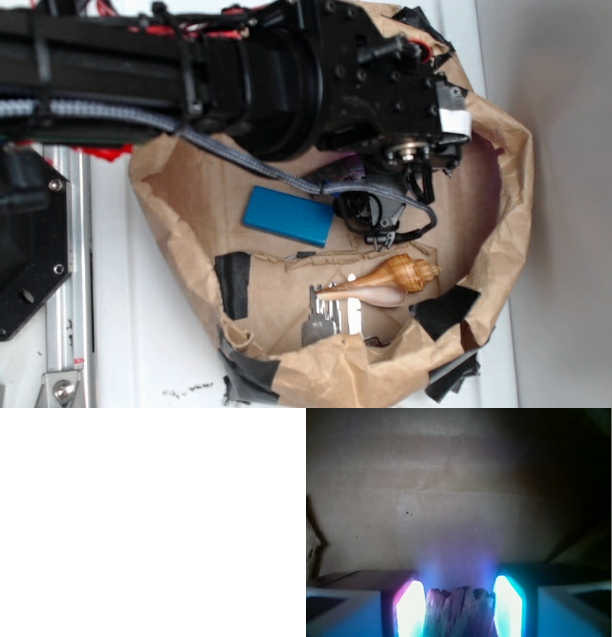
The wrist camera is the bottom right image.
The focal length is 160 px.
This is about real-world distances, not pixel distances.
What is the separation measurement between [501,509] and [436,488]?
0.040m

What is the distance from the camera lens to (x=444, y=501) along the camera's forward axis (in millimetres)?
94

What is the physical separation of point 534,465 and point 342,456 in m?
0.115

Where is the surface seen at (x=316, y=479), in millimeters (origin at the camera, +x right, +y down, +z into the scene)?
(-83, -28, 90)

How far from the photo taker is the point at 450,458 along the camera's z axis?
0.302ft

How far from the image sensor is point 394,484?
0.096m

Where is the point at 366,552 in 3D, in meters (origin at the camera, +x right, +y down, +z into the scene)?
(-0.053, 0.017, 0.095)

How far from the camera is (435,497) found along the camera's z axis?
0.310 feet

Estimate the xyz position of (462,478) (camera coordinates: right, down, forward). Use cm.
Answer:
(0.7, -2.7, 9.3)

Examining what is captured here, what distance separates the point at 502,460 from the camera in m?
0.091

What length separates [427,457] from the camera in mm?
93

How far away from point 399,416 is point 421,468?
3.2 cm

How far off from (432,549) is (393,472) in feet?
0.173

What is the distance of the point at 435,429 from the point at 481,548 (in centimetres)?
7.4

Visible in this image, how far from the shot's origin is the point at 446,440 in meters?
0.090

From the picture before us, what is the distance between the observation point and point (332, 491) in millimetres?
92

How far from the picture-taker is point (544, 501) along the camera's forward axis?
91 mm

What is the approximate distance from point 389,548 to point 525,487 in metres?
0.089
